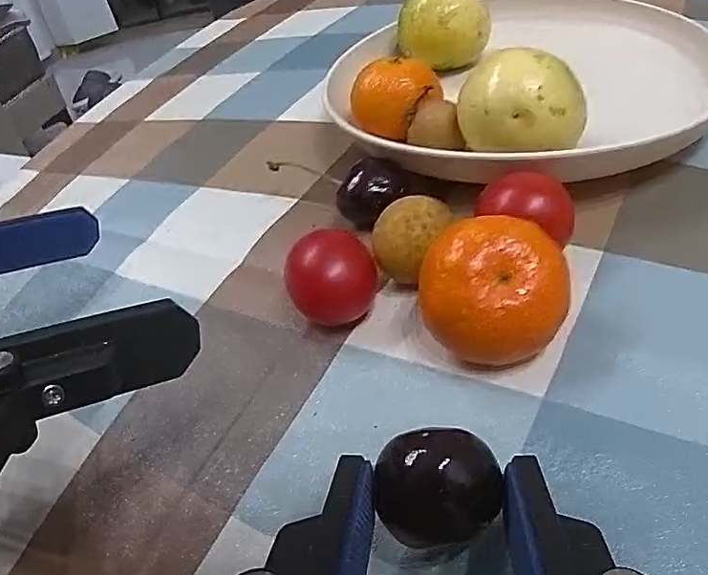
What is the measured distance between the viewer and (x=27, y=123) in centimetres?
190.6

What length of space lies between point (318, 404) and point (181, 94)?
0.396 m

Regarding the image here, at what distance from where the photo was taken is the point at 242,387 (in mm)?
228

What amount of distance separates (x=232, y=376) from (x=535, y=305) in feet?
0.407

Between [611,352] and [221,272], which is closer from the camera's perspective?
[611,352]

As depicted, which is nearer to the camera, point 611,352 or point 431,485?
point 431,485

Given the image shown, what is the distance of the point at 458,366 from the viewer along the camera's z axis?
20.5 cm

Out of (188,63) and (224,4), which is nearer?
(188,63)

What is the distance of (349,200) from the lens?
0.873 ft

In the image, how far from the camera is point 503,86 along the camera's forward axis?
23.2 cm

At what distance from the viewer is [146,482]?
207mm

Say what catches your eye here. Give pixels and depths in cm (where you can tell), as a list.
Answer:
- dark round cherry (438, 486): 11.7 cm
- cream oval plate (686, 121)

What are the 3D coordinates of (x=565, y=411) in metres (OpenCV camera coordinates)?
(0.068, 0.040, 0.179)

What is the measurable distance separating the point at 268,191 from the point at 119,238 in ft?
0.329

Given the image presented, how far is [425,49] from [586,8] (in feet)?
0.441

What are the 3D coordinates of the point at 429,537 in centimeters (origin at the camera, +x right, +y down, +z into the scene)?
(1.6, 5.6, 12.2)

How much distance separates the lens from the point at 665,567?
13.2cm

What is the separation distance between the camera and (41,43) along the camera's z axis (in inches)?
146.28
